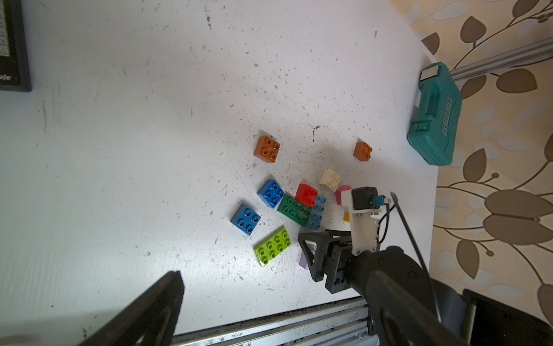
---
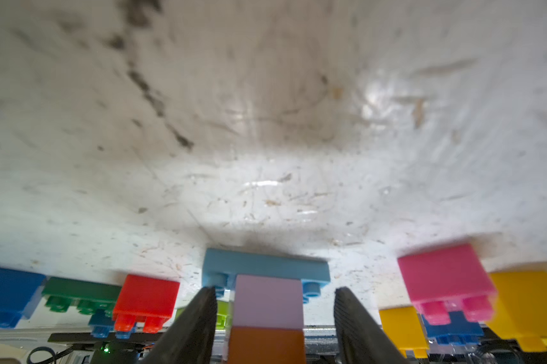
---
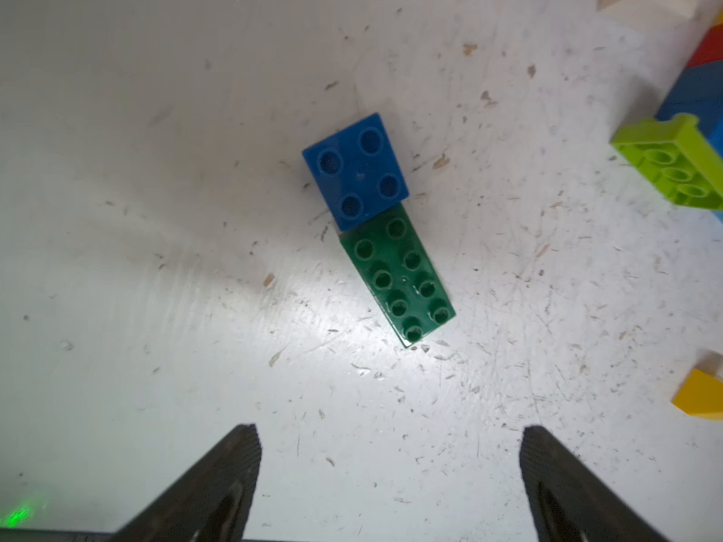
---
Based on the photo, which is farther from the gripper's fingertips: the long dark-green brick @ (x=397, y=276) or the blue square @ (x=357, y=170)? blue square
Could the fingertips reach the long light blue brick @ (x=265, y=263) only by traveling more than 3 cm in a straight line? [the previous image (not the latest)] no
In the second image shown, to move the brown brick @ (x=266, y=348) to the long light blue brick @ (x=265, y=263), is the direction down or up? up
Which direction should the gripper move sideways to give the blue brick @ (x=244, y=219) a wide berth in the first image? right
